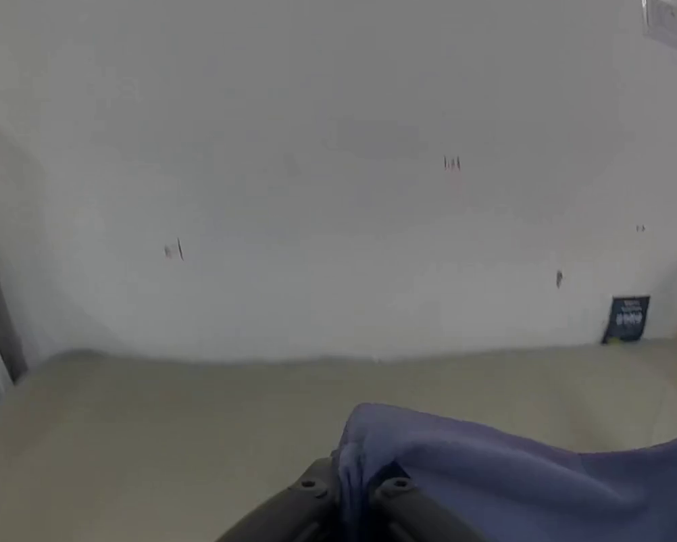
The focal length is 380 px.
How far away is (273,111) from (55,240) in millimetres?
681

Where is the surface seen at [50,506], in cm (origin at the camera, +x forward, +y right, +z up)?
(38.3, -42.4, -33.0)

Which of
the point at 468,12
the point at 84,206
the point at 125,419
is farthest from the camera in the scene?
the point at 84,206

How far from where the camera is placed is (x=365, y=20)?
0.72 meters

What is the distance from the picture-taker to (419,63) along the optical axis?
2.465ft

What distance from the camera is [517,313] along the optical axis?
36.71 inches

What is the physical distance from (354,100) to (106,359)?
77.9 centimetres

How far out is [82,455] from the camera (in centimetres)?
48.5

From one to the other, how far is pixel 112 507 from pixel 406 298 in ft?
2.45

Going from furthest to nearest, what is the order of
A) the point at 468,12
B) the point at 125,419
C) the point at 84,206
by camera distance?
the point at 84,206, the point at 468,12, the point at 125,419

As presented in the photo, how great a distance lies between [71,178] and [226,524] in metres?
0.87

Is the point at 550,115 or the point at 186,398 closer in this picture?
the point at 186,398

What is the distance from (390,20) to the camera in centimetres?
71.9

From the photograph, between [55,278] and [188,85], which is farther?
[55,278]

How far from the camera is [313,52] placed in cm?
74.3

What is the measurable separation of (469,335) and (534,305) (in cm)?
19.2

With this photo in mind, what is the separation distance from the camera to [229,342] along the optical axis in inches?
37.53

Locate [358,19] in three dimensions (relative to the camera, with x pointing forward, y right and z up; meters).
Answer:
(0.719, 0.037, 0.542)

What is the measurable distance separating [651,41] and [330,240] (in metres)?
1.05

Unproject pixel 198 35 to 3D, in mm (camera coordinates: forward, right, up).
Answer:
(719, -312, 523)

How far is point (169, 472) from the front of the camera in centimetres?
48.9

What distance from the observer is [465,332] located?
946mm

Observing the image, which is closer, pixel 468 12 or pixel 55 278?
pixel 468 12
